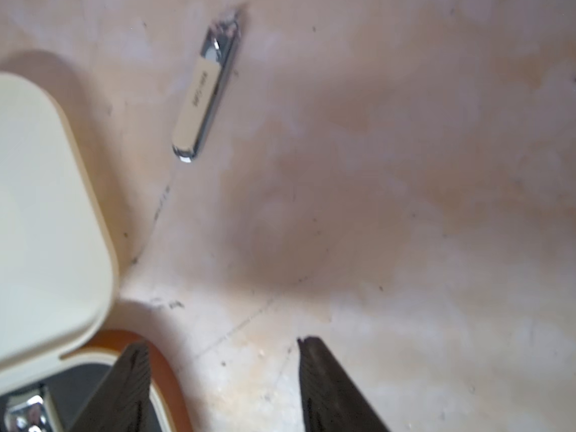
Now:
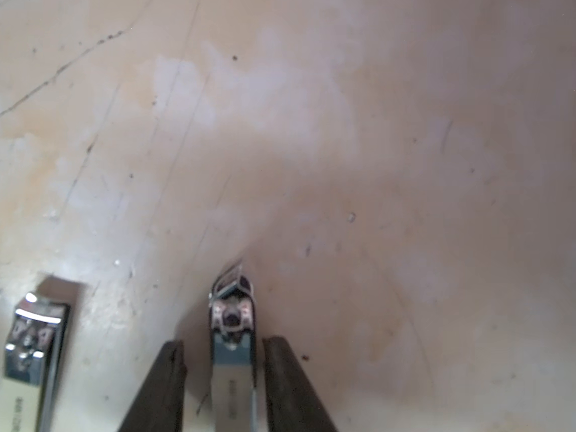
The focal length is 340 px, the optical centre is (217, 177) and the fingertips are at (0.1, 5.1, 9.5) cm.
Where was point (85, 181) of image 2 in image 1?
[287, 372]
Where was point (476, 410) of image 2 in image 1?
out of view
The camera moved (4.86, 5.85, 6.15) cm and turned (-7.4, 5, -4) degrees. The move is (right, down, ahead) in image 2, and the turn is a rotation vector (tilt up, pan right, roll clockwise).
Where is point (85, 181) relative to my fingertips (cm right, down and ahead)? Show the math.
Match in image 1: (287, 372)
Lens distortion: small
Corrected for the turn = (287, 372) rotated by (7.4, -5, 4) degrees = (242, 319)
Shift in x = 242 − 85 = 157 px
Pixels from centre = 242 − 217 = 25 px
Depth = (focal length × move right − pixels from centre × move ahead) / shift = (340 × 4.86 − 25 × 6.15) / 157 = (1652.4 − 153.75) / 157 = 1498.65 / 157 = 9.5 cm
Right of the camera = (x − centre x) × depth / focal length = (85 − 217) × 9.5 / 340 = -3.7 cm
Down from the camera = (y − centre y) × depth / focal length = (181 − 177) × 9.5 / 340 = 0.1 cm
Offset = (right, down, depth) − fingertips = (-3.7, 0.1, 9.5) − (0.1, 5.1, 9.5) = (-3.8, -5.0, 0.0) cm
Is that point where the fingertips would close? no
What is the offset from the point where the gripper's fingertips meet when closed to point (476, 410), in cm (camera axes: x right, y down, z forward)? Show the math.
Match in image 1: out of view, so can't triangulate
Depth by eye ≈ 10.2 cm
Right of the camera ≈ 7.8 cm
Down from the camera ≈ 6.5 cm
Offset = (right, down, depth) − fingertips = (7.8, 6.5, 10.2) − (0.1, 5.1, 9.5) = (7.7, 1.4, 0.7) cm
Is that point where the fingertips would close? no
